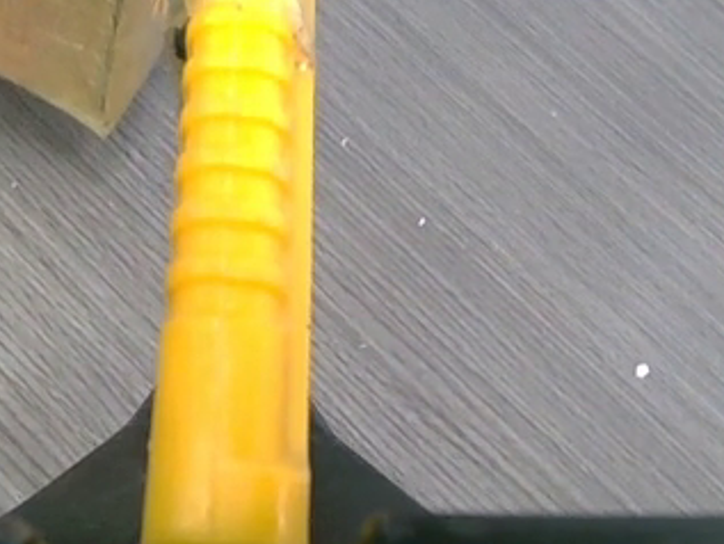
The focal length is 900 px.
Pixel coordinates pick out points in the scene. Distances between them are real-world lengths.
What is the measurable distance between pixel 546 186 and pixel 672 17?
0.12 m

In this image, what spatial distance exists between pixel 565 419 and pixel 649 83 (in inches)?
6.03

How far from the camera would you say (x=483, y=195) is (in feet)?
0.96

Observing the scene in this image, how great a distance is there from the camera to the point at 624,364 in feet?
0.92

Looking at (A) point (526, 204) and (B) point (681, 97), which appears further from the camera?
(B) point (681, 97)

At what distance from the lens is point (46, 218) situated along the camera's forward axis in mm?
228

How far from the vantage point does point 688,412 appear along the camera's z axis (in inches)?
11.10

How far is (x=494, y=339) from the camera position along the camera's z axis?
0.27 metres

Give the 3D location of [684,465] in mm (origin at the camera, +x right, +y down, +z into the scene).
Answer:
(92, 56, 271)

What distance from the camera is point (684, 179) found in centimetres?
33.4

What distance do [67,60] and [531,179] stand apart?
6.22 inches

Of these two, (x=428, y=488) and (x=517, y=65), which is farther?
(x=517, y=65)

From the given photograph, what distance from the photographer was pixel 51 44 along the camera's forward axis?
0.21 meters

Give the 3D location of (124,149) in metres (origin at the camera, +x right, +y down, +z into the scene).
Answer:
(-0.068, -0.035, 0.248)

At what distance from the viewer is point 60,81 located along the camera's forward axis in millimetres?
215

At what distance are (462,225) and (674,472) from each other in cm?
9.4

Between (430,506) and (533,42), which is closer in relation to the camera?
(430,506)

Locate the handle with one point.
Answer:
[236, 190]
